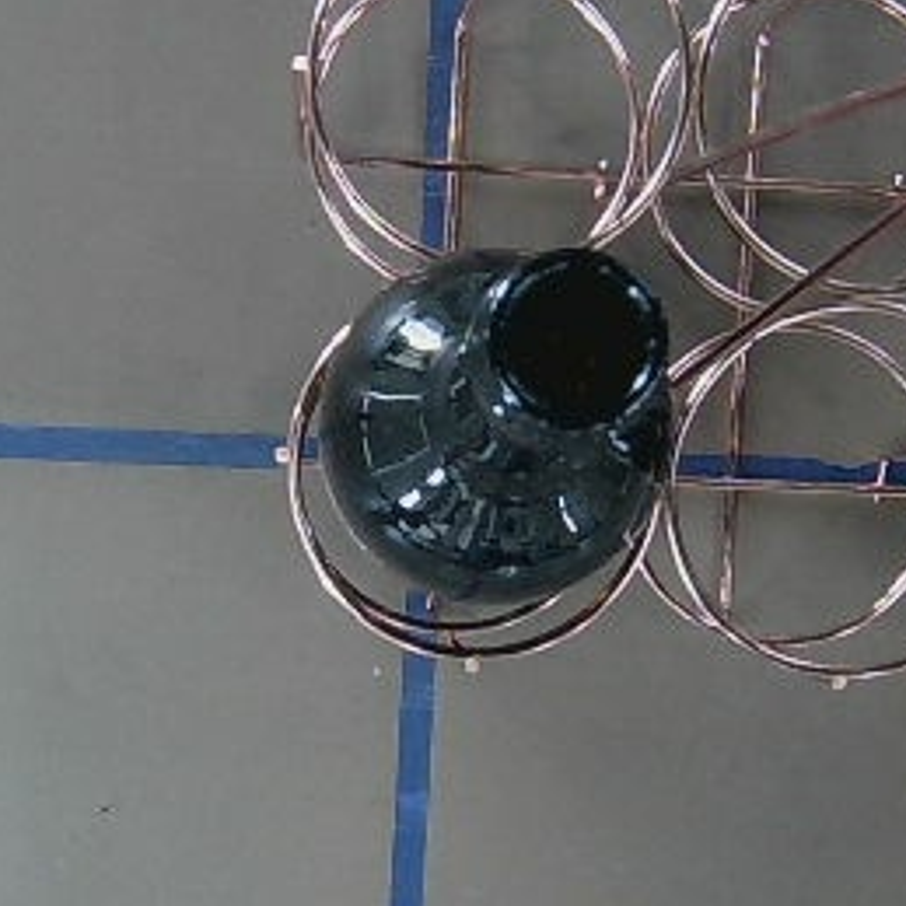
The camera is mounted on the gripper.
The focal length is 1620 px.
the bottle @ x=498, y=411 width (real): 7.0 centimetres.
